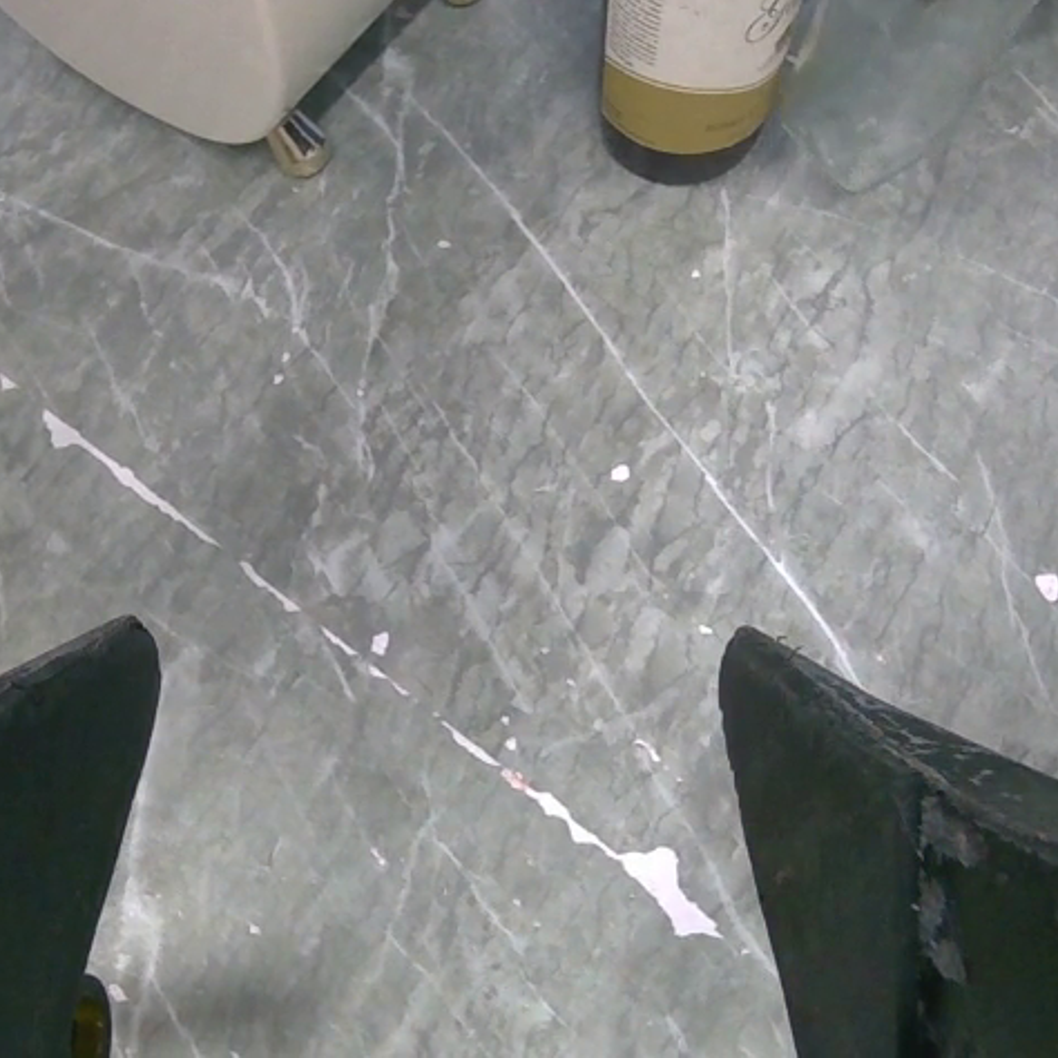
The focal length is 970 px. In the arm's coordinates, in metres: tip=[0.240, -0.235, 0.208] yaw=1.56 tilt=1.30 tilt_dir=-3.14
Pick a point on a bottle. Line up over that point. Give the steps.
Bottle: at (697, 41)
Going straight down, the gripper lands at: (488, 809)
Gap right in the image: about 0.079 m
Gap up in the image: about 0.258 m
Image right, in the arm's axes = (cos(yaw), sin(yaw)) = (cos(1.56), sin(1.56)) = (0.011, 1.000)
Image up, in the arm's axes = (-sin(yaw), cos(yaw)) = (-1.000, 0.011)
Move = gap right * image right + gap up * image up = 0.079 * (0.011, 1.000) + 0.258 * (-1.000, 0.011) = (-0.257, 0.082) m
Target = tip + move = (0.240, -0.235) + (-0.257, 0.082) = (-0.017, -0.153) m
Distance to move = sqrt((-0.257)^2 + 0.082^2) = 0.270 m
Lined up to begin with (within 0.02 m)? 0.270 >= 0.02, so no
